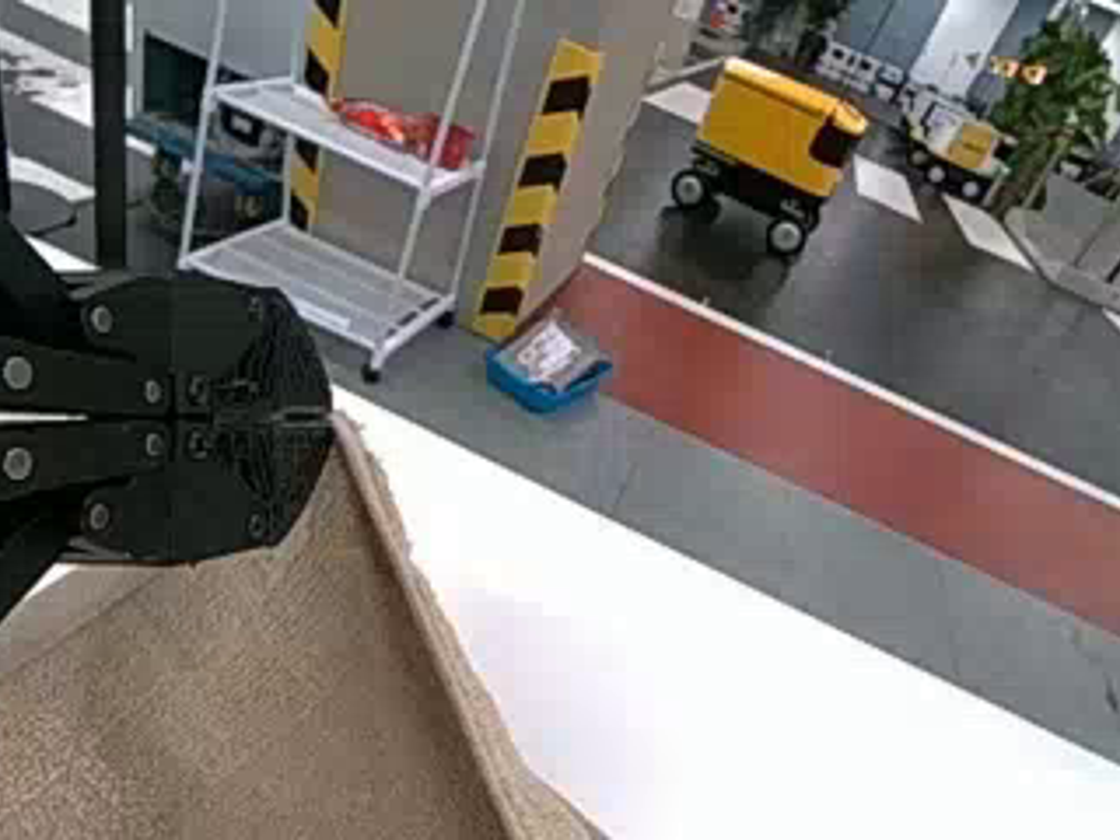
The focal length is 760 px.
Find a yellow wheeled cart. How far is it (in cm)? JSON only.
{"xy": [771, 134], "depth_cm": 354.8}
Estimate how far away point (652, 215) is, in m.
3.678
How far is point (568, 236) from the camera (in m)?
2.366
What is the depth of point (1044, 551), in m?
2.239
